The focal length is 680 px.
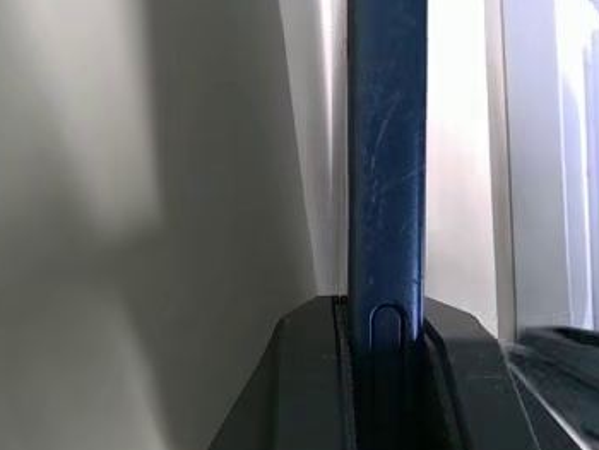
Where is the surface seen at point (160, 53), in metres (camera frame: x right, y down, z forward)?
(-0.021, -0.026, 0.105)

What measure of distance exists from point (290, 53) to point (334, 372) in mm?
72

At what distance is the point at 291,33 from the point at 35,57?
0.053 metres

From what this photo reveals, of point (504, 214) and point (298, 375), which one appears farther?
point (504, 214)

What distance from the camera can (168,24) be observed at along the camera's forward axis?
107 mm

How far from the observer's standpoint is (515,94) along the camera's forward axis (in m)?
0.265

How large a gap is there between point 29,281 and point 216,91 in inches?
1.80

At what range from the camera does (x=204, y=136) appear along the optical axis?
111 mm

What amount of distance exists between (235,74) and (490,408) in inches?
2.91

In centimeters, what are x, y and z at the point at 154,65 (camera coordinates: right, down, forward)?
(-2.2, -2.4, 10.4)

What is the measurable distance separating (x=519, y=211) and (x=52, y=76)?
0.215 m

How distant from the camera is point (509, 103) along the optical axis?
26.6 cm

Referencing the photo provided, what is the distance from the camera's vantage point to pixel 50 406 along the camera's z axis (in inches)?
3.37

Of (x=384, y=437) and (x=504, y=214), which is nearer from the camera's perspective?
(x=384, y=437)

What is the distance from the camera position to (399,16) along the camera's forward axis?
0.263ft

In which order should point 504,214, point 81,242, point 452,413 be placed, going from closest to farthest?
point 452,413 → point 81,242 → point 504,214

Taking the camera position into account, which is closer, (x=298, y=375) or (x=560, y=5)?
(x=298, y=375)

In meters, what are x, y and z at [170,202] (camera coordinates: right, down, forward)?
(-0.020, -0.003, 0.104)

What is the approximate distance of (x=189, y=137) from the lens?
0.108m

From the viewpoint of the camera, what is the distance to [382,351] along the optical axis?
77mm

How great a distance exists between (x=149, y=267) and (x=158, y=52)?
33 millimetres

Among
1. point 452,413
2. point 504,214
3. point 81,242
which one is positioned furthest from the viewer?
point 504,214

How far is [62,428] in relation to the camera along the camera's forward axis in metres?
0.087
